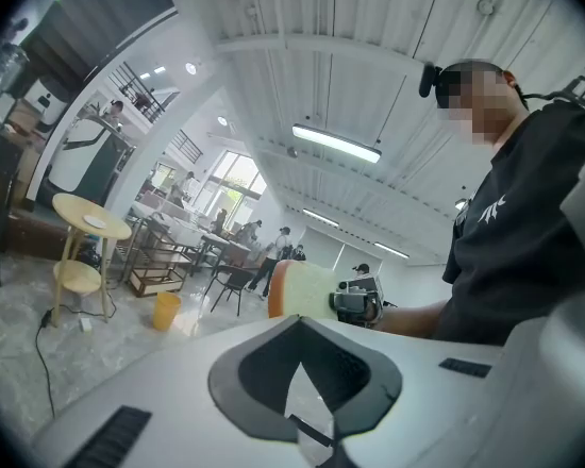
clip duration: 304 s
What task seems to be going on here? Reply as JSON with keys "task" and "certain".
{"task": "someone wearing head-mounted gear is working with a handheld gripper device, possibly recording a manipulation demo", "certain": false}

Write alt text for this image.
Wide-angle view from a gripper camera in a bright, high-ceilinged workshop, with someone in a dark T-shirt at the right and more people in the background.

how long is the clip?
The clip is 304 s long.

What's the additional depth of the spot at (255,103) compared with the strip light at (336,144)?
0.26 meters

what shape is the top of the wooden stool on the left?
The stool's top is round.

